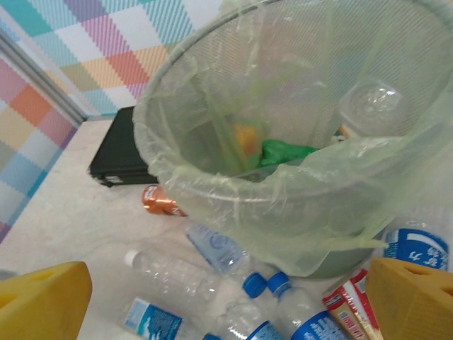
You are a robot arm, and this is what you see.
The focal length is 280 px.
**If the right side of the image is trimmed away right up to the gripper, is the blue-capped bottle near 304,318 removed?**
Yes.

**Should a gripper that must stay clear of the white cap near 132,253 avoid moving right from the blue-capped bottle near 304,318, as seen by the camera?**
No.

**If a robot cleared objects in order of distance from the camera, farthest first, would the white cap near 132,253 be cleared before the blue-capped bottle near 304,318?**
Yes.

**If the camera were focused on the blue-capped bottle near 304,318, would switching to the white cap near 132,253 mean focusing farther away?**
Yes.

